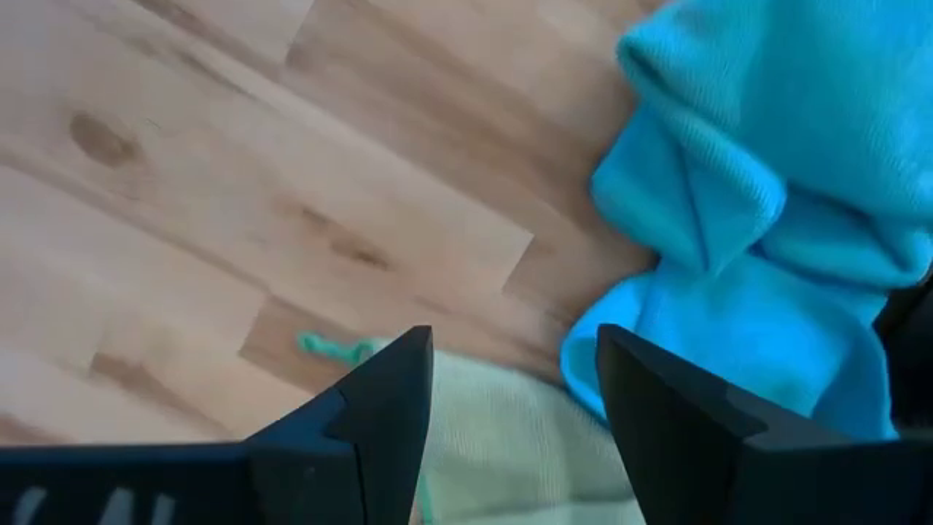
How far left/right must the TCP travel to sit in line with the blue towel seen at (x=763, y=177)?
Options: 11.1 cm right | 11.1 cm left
11.1 cm right
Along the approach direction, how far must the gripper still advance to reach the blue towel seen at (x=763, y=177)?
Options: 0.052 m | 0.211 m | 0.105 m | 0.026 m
0.105 m
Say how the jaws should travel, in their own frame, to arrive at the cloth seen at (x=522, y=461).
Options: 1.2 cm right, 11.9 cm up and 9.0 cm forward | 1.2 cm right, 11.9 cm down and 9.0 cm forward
1.2 cm right, 11.9 cm down and 9.0 cm forward
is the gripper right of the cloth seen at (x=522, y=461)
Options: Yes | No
No
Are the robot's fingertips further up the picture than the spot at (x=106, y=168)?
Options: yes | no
no
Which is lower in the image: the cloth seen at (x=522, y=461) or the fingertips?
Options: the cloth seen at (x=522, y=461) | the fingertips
the cloth seen at (x=522, y=461)
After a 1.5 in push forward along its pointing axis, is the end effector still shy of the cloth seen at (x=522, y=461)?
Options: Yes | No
Yes
